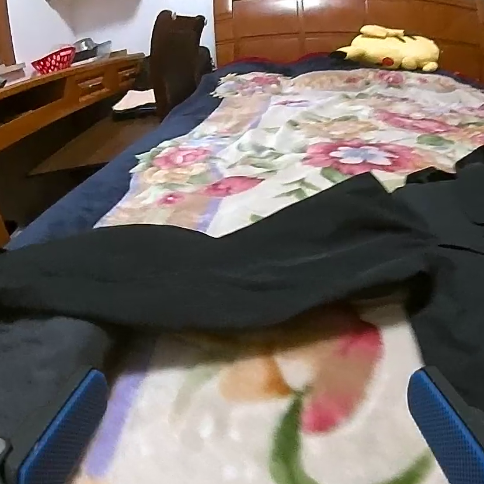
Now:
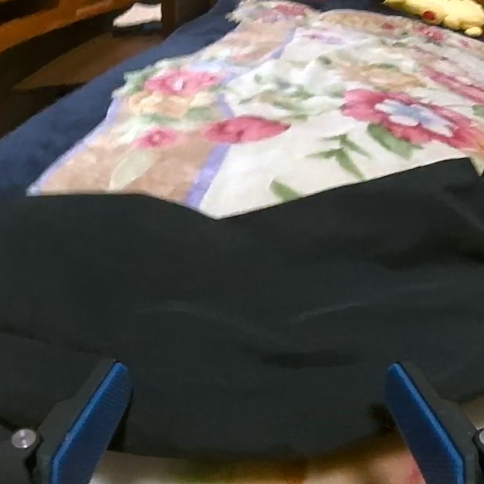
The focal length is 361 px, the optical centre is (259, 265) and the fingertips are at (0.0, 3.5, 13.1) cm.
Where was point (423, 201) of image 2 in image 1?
[335, 203]
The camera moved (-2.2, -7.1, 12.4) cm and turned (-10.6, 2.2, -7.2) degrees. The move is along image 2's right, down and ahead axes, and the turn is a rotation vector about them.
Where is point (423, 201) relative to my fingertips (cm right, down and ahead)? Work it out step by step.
Same point in image 1: (335, 203)
Lens distortion: too large to triangulate
Estimated depth ≈ 18.3 cm
Right of the camera ≈ 9.1 cm
Down from the camera ≈ -3.5 cm
Offset = (right, down, depth) - fingertips = (9.1, -3.5, 18.3) - (0.0, 3.5, 13.1) = (9.1, -7.0, 5.2) cm
Would the fingertips close on that exact spot? no
